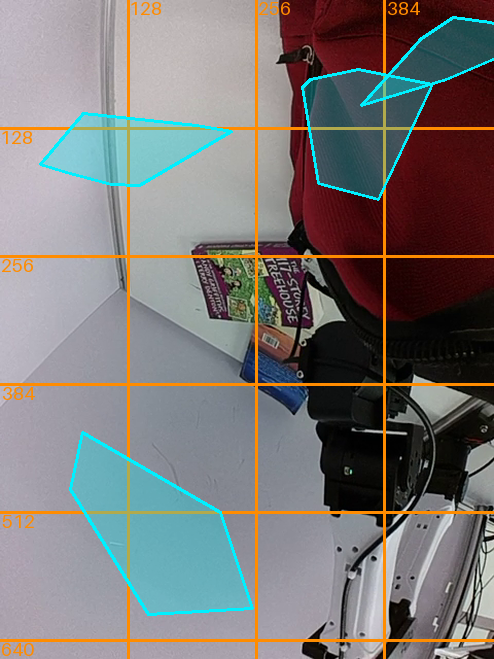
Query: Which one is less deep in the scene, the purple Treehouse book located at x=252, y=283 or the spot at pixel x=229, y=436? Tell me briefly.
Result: It looks like the purple Treehouse book located at x=252, y=283 is nearer.
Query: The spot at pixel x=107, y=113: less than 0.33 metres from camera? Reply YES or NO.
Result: NO
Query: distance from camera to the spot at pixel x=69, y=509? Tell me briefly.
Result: The spot at pixel x=69, y=509 sits about 0.549 metres away.
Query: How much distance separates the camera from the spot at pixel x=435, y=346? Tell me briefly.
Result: It's about 0.078 metres away.
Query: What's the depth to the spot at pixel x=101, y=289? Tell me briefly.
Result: Estimated at 0.788 metres.
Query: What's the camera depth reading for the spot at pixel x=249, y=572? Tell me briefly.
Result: 0.543 metres from the camera.
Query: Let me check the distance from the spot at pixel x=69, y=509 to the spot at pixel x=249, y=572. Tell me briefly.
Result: I get 0.350 metres.
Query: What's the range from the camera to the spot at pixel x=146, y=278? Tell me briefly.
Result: About 0.733 metres from the camera.
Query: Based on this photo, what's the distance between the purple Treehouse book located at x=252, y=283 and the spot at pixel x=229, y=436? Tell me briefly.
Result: The distance is about 0.324 metres.
